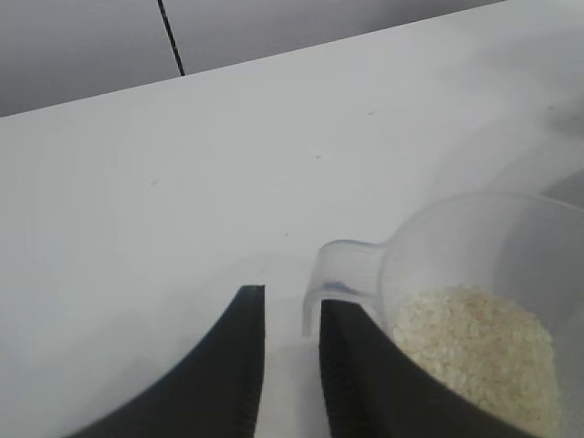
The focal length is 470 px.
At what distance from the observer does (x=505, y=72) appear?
330mm

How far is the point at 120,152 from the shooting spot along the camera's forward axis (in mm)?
317

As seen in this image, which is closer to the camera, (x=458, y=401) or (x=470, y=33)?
(x=458, y=401)

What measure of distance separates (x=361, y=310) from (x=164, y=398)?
0.156 feet

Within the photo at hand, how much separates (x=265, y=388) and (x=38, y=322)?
0.376ft

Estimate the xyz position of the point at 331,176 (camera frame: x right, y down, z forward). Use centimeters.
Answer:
(1.9, -2.0, 27.6)

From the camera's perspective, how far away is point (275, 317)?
0.213 metres

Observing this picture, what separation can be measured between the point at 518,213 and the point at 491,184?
2.6 centimetres

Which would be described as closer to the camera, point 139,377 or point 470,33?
point 139,377

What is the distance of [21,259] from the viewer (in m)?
0.256

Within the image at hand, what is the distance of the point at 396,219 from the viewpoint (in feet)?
0.808

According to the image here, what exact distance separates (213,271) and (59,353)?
0.248 feet

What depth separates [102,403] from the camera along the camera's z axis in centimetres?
19.2

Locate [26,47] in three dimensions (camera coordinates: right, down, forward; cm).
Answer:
(-22.4, -13.3, 39.1)

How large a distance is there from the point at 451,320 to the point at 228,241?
0.117 metres

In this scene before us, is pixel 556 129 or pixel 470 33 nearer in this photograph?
pixel 556 129

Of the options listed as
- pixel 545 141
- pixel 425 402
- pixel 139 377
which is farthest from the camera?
pixel 545 141

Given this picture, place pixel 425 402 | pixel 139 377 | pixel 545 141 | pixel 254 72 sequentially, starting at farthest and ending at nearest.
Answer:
pixel 254 72 → pixel 545 141 → pixel 139 377 → pixel 425 402

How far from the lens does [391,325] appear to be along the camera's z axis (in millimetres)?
205

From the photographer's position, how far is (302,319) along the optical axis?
211 mm

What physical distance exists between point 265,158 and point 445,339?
156 millimetres

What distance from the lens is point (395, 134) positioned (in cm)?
29.7

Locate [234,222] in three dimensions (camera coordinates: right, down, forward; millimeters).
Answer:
(-36, 7, 259)
